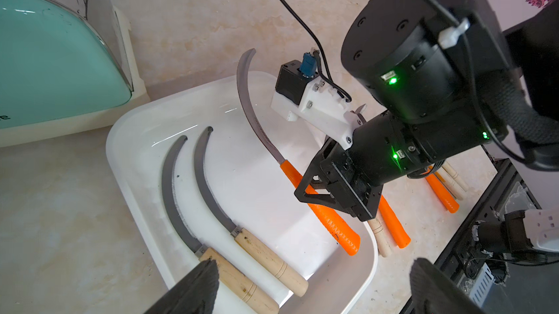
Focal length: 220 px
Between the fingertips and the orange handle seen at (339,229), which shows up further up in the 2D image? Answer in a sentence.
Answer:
The orange handle seen at (339,229) is further up in the 2D image.
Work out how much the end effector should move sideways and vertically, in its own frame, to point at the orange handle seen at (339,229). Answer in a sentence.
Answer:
Go 3.5 centimetres to the right and 12.3 centimetres down.
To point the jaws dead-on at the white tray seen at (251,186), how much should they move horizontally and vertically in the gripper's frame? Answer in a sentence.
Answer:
The sideways and vertical offset from the gripper's axis to the white tray seen at (251,186) is 9.9 centimetres to the left and 13.1 centimetres down.
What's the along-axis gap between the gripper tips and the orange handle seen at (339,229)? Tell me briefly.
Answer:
Around 14.2 centimetres to go.
